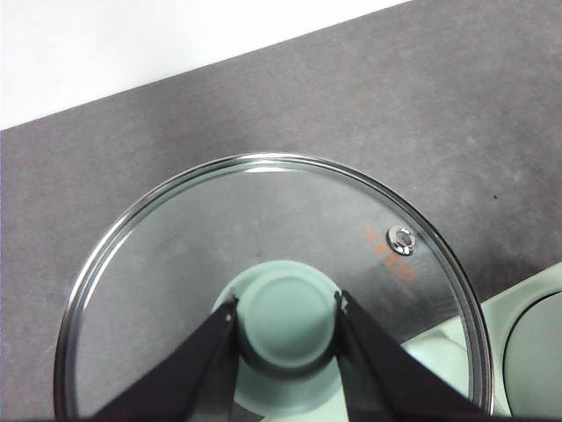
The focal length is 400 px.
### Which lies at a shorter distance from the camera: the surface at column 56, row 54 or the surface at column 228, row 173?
the surface at column 228, row 173

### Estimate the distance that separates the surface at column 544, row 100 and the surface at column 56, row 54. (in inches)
around 21.2 inches

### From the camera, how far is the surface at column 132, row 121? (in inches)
around 17.5 inches

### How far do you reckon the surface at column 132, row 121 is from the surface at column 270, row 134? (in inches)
around 6.0 inches

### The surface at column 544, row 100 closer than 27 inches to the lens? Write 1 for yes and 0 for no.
1

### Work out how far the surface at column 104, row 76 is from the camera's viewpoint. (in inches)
around 16.9 inches

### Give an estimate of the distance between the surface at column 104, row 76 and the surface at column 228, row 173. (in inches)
around 13.2 inches

